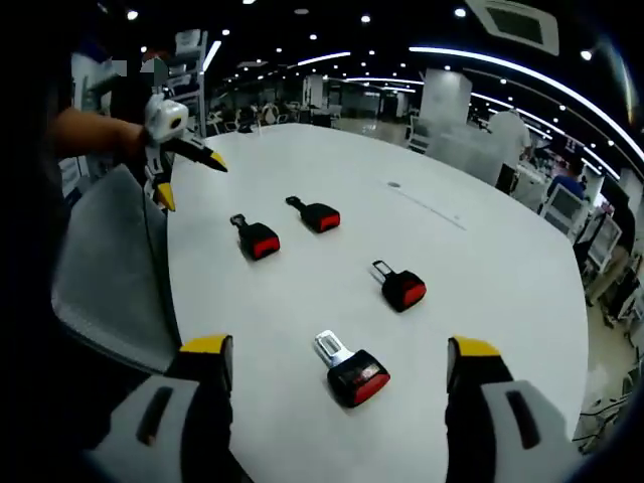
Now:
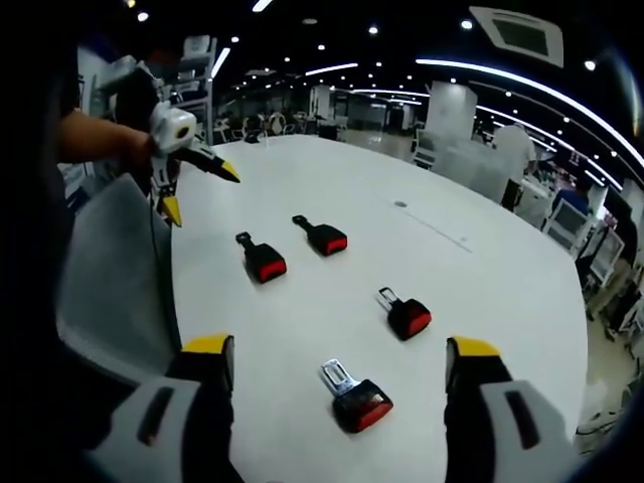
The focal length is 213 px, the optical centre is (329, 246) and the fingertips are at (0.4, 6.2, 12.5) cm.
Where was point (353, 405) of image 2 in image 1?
[349, 377]
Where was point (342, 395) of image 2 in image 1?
[337, 367]
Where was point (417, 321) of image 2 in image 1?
[411, 292]
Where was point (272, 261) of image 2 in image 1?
[265, 238]
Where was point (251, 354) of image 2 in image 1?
[246, 333]
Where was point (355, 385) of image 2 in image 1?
[350, 356]
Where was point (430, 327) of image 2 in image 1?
[425, 298]
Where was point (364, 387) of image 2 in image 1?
[360, 358]
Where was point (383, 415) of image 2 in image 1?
[380, 387]
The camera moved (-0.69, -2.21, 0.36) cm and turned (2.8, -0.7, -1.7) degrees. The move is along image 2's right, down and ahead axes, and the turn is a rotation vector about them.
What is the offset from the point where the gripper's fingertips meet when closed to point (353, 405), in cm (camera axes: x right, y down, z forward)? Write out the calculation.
Match in image 1: (349, 377)
Lens distortion: too large to triangulate
Depth: about 15.9 cm
Right of the camera: about 2.3 cm
Down from the camera: about 15.0 cm
Offset = (right, down, depth) - fingertips = (2.3, 15.0, 15.9) - (0.4, 6.2, 12.5) = (1.9, 8.8, 3.4) cm
Would the fingertips close on that exact spot? no
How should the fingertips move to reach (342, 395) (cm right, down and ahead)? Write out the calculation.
Match in image 1: (337, 367)
Lens distortion: too large to triangulate
Depth: about 17.1 cm
Right of the camera: about 1.3 cm
Down from the camera: about 14.6 cm
Offset = (right, down, depth) - fingertips = (1.3, 14.6, 17.1) - (0.4, 6.2, 12.5) = (0.9, 8.4, 4.6) cm
Would the fingertips close on that exact spot? no
